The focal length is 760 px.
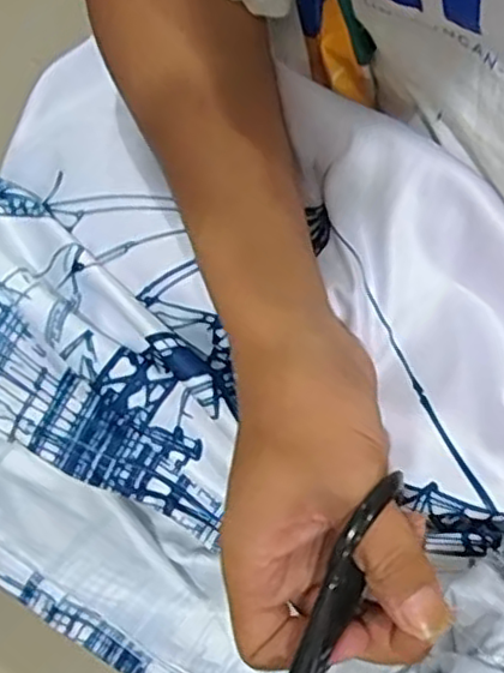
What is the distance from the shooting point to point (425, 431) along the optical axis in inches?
14.45

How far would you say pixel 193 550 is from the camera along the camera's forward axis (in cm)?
48.5

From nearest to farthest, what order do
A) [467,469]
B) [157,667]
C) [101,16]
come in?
[467,469]
[101,16]
[157,667]

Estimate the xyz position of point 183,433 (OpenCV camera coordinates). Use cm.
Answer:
(-3.8, 5.5, 43.2)

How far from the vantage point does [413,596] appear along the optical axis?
11.16 inches

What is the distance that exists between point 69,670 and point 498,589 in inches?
16.03

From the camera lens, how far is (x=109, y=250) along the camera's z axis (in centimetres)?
42.0

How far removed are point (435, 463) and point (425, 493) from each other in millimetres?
15

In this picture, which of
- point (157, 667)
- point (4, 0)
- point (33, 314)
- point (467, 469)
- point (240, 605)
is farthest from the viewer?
point (4, 0)

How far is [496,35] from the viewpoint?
293mm

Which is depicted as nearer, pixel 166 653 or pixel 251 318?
pixel 251 318

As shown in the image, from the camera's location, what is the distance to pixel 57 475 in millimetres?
452

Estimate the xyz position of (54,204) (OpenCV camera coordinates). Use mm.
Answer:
(-110, -75, 448)

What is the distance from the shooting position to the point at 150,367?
0.422 m

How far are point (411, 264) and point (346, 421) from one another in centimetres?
11.6

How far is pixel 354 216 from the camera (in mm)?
377

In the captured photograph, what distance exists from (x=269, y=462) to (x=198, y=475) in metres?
0.141

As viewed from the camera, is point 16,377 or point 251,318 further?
point 16,377

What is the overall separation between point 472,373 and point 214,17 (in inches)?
8.45

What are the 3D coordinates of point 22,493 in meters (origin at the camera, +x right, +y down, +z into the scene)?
(-0.132, 0.092, 0.461)

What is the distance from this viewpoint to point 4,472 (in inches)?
17.81

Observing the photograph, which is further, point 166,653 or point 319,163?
point 166,653

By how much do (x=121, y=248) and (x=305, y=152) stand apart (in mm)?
110
